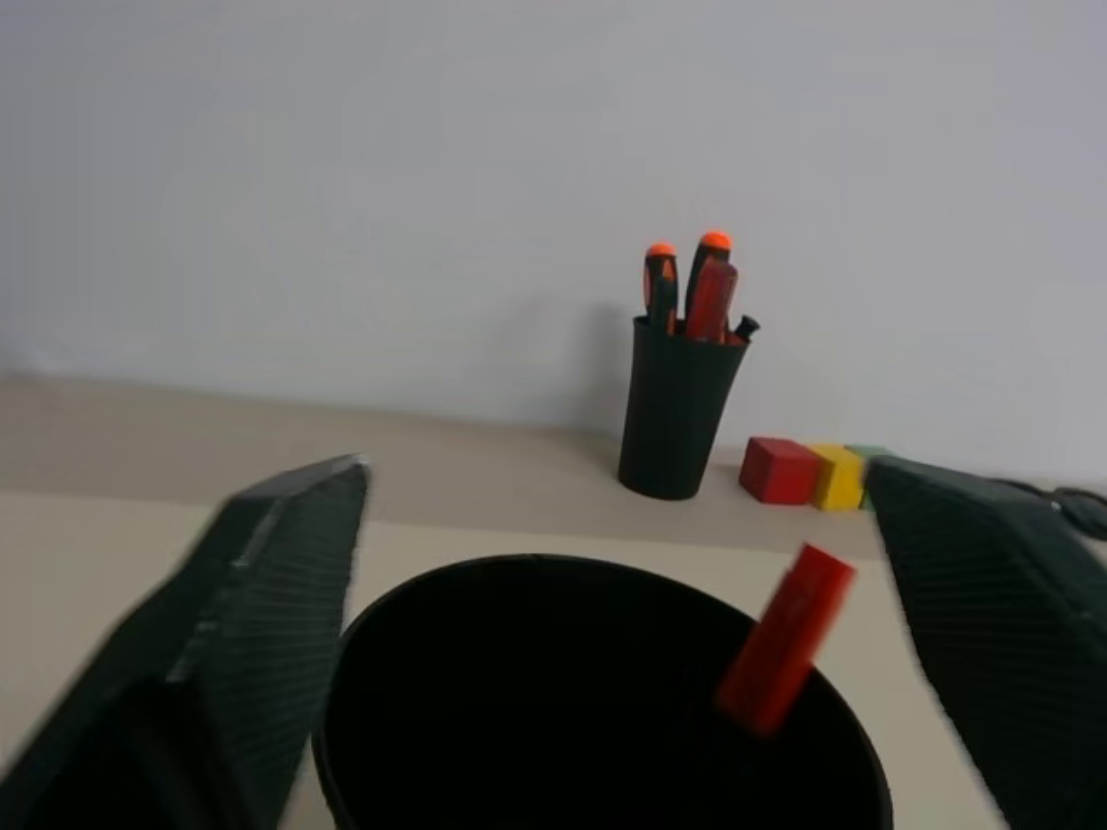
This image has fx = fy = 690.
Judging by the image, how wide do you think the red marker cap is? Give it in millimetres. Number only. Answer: 12
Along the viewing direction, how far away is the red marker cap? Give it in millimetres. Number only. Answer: 129
